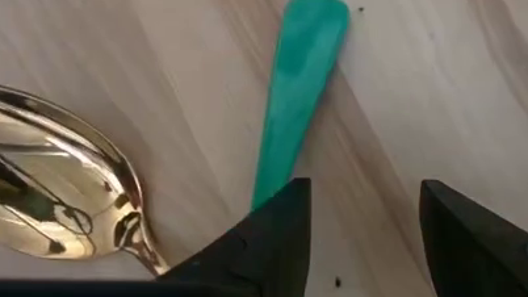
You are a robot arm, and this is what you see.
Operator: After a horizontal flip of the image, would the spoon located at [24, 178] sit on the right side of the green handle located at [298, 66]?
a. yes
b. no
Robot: a
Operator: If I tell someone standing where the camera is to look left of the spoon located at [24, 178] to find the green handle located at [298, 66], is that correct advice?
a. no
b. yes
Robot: a
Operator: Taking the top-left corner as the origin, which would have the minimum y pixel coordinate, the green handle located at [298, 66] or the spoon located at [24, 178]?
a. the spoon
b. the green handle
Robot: b
